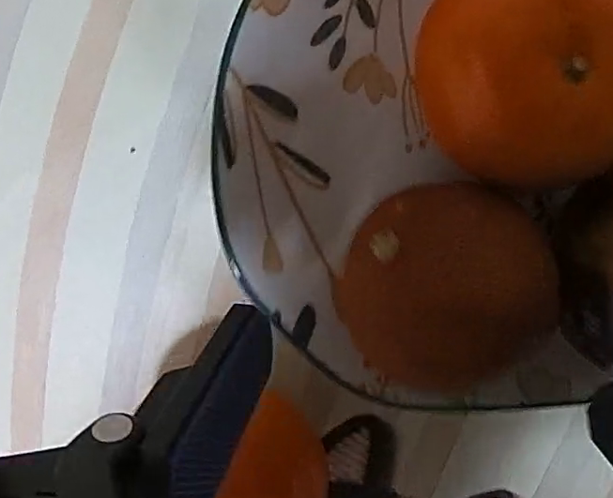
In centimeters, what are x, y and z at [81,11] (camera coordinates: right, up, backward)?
(-7.3, 6.8, -15.8)

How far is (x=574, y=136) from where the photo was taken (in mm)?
117

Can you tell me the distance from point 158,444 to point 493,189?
0.10 m

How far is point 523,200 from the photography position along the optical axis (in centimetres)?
14.1

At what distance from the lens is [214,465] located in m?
0.10

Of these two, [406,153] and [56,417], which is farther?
[56,417]

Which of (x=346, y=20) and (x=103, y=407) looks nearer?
(x=346, y=20)

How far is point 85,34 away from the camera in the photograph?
160 mm

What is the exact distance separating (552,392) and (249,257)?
0.330 feet

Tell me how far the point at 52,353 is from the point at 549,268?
0.16 meters

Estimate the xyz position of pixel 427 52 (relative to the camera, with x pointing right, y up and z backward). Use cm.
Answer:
(2.7, 4.5, -12.6)

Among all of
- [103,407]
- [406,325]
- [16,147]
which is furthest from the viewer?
[103,407]

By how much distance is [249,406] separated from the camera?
0.11m

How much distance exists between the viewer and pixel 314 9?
14.2 cm

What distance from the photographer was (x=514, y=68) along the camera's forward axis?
0.11 metres

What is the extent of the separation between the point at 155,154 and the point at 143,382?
0.08 m

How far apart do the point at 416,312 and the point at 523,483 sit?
0.13 meters

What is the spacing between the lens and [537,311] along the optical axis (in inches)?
4.99

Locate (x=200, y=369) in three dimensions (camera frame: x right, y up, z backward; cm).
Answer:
(-2.0, -2.2, -10.2)

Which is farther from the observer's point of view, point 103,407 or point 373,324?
point 103,407

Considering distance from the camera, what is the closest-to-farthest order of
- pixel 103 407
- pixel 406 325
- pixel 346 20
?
pixel 406 325, pixel 346 20, pixel 103 407

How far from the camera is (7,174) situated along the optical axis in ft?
0.56

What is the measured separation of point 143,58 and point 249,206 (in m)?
0.06
